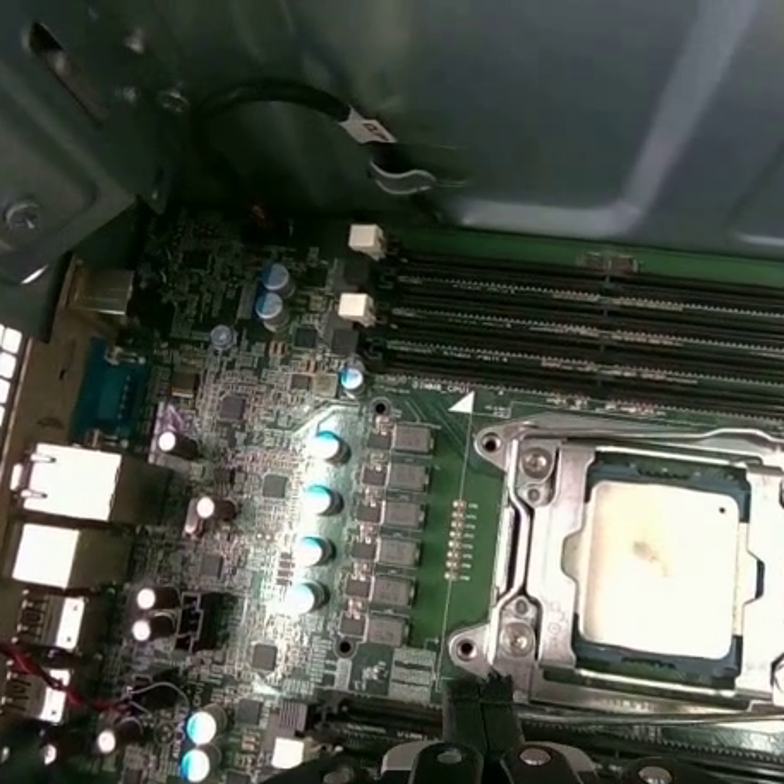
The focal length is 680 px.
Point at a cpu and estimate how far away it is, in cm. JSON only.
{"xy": [666, 558], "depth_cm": 17.3}
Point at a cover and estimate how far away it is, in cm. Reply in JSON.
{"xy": [541, 551], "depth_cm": 17.8}
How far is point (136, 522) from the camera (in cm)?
17.9
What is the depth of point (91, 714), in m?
0.177
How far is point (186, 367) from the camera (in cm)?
19.9
